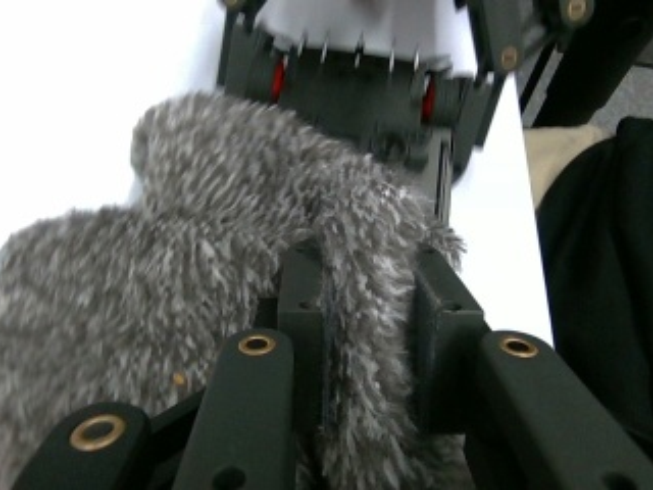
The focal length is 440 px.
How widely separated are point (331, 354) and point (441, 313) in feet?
0.072

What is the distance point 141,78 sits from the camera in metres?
0.177

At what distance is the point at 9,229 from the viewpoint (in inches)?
5.77

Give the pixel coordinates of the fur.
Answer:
[194, 276]

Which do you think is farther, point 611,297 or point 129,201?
point 611,297

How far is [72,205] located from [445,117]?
0.423ft

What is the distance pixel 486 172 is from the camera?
179mm

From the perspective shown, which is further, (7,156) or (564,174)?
(564,174)

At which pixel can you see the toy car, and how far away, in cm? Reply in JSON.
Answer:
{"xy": [352, 86], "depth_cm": 14.1}

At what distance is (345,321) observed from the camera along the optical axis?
8.1 cm

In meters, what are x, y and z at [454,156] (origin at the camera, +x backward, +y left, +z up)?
(-0.140, -0.040, 0.028)

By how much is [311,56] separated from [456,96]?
0.158 ft

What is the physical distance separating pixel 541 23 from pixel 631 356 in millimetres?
172

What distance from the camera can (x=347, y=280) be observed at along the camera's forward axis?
84 millimetres

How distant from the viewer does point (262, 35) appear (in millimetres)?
139

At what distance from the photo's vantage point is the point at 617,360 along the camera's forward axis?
0.724ft

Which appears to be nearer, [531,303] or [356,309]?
[356,309]

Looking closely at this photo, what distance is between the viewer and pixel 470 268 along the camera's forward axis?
0.161 meters

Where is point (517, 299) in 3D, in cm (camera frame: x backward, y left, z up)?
(-15.9, -6.8, -1.9)
